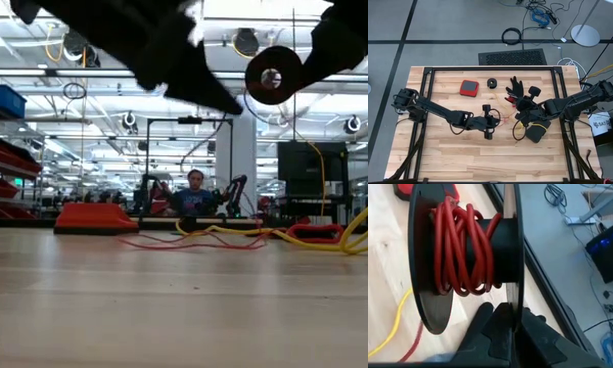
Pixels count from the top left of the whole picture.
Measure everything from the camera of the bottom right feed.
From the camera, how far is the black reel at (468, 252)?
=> I'd estimate 10.2 cm.
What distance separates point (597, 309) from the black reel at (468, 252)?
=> About 215.6 cm.
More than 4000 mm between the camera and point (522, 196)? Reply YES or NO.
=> NO
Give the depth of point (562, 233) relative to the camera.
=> The depth is 230.6 cm.
